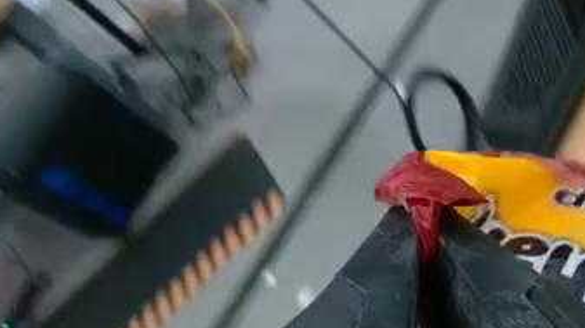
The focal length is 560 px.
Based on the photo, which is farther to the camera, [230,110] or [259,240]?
[230,110]

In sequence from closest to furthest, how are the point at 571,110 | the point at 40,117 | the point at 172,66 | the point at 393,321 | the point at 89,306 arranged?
the point at 393,321
the point at 571,110
the point at 40,117
the point at 89,306
the point at 172,66

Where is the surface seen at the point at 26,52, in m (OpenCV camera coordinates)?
(-1.014, -0.435, 2.330)

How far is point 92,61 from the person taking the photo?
2173 mm

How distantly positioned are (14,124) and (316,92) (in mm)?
1082

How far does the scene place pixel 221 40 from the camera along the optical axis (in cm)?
267.6

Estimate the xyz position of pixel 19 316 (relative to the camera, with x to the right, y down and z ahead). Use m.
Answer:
(-1.105, 0.625, 2.537)

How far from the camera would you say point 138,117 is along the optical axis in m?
2.256

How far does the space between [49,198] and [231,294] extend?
0.787 metres

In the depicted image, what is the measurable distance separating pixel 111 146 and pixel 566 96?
2013mm

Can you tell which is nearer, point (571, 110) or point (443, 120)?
point (571, 110)

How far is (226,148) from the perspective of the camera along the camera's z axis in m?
2.247

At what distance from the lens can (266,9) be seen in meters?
2.645

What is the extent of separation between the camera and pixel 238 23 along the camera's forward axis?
2.714m

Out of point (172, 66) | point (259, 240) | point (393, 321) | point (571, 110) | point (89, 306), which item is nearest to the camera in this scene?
point (393, 321)

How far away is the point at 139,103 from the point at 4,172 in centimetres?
52.2

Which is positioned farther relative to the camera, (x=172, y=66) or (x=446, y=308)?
(x=172, y=66)

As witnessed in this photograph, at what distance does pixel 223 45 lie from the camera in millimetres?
2645

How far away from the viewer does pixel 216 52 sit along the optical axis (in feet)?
8.666

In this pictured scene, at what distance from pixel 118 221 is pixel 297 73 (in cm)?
90.1

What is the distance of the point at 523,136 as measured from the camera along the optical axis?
0.438m

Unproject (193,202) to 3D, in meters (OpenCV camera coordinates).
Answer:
(-0.359, 0.140, 2.199)

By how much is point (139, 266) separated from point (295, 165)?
0.727 metres
